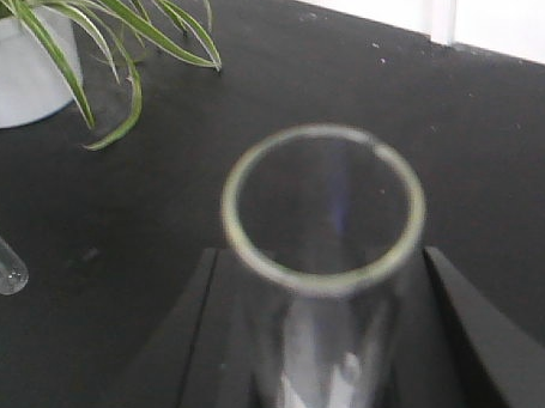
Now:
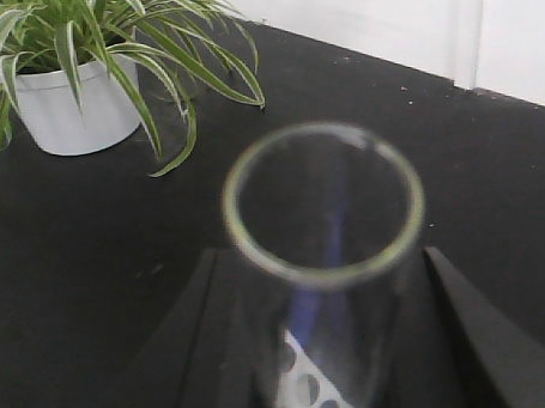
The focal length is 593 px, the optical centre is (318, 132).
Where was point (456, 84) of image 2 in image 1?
[433, 39]
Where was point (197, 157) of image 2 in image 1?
[143, 126]
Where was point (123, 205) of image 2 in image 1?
[56, 182]
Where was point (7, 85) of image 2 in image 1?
out of view
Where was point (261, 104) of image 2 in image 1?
[217, 66]
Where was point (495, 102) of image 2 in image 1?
[475, 58]
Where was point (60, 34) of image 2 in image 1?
out of view
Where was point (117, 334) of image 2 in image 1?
[42, 334]
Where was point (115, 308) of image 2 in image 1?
[41, 302]
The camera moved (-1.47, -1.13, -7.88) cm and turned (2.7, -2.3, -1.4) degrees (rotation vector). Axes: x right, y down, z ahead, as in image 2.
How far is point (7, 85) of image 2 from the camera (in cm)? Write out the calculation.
Match in image 1: out of view, so can't triangulate
Depth: about 58.8 cm
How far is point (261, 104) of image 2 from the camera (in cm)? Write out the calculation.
Match in image 1: (217, 66)
Lens distortion: small
Without the rotation = (217, 66) rotated by (-2.7, 2.3, 1.4) degrees = (243, 92)
Parallax in x = 243 - 261 = -18 px
Pixels from centre = 243 - 318 = -75 px
Depth = (focal length * move right - pixels from centre * move ahead) / parallax = (593 * (-1.47) - (-75) * (-7.88)) / (-18) = (-871.71 - 591) / (-18) = -1462.71 / (-18) = 81.3 cm
